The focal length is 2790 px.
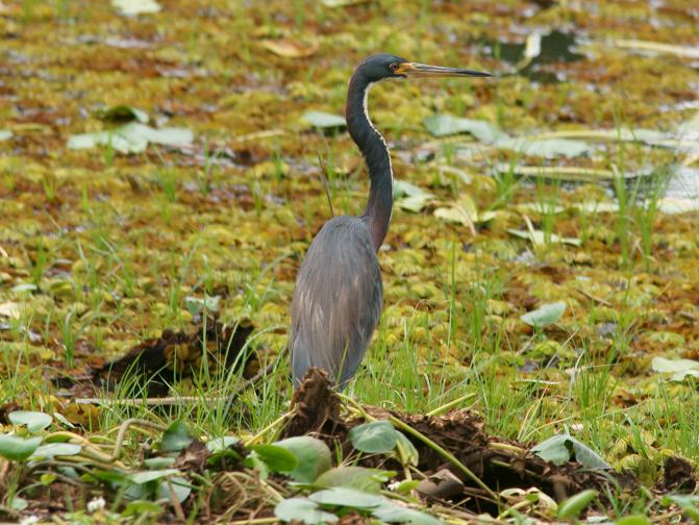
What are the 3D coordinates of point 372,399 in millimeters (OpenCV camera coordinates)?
(80, 481, 9789)

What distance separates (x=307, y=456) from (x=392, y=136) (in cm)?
961

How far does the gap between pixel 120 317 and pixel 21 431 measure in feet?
13.1

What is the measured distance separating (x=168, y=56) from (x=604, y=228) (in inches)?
196

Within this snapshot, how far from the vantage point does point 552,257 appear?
13.9 m

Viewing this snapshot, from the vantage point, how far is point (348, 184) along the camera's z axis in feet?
47.5

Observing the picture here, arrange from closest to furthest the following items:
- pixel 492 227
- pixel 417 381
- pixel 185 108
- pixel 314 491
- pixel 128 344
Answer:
1. pixel 314 491
2. pixel 417 381
3. pixel 128 344
4. pixel 492 227
5. pixel 185 108

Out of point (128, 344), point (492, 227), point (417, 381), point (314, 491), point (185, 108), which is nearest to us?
point (314, 491)

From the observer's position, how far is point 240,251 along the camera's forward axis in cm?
1372

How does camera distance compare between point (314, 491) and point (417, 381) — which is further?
point (417, 381)

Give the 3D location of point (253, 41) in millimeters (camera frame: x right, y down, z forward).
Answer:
(-660, -1526, 19225)

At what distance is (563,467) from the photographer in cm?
801

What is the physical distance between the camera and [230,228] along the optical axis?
14194 millimetres

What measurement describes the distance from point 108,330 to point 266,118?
5068 millimetres

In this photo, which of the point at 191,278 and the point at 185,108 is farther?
the point at 185,108

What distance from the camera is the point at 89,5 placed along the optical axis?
2008 cm

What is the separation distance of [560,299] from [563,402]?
225 cm

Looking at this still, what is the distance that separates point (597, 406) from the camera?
10328 mm

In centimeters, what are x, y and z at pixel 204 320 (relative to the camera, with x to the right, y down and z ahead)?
(-53, 21, 1021)

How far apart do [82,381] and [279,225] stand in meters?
3.22

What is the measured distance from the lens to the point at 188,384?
36.0 feet

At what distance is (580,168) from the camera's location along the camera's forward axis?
16.0m

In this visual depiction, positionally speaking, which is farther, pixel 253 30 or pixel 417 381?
pixel 253 30
